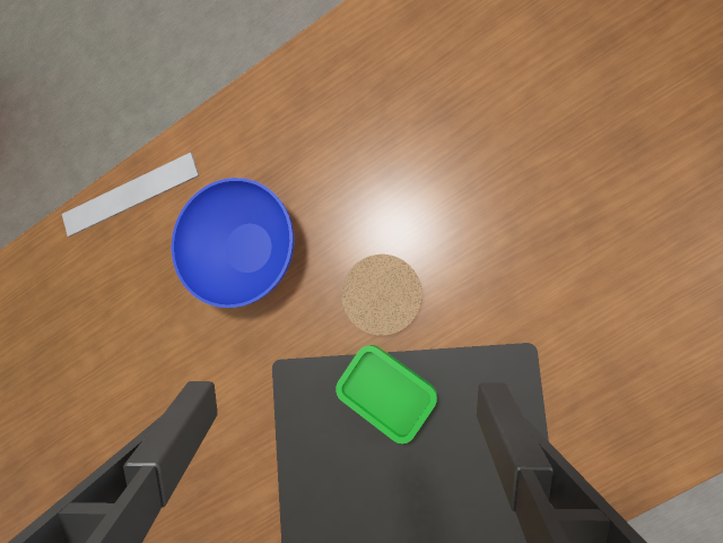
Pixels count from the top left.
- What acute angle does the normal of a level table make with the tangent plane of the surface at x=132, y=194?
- Approx. 90 deg
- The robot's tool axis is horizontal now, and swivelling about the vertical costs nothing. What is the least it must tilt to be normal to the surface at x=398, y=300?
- Approx. 90 deg
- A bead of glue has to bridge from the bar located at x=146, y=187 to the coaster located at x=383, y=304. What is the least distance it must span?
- Approx. 8.6 inches
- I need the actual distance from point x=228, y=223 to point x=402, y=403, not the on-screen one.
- Approx. 10.8 inches
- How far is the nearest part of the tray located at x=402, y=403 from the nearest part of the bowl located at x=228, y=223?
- Approx. 4.2 inches
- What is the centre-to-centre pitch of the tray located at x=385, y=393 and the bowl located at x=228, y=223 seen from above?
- Approx. 8.7 inches
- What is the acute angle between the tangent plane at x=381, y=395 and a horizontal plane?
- Approx. 0 deg
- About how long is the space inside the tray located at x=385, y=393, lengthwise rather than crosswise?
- Approx. 3.2 inches
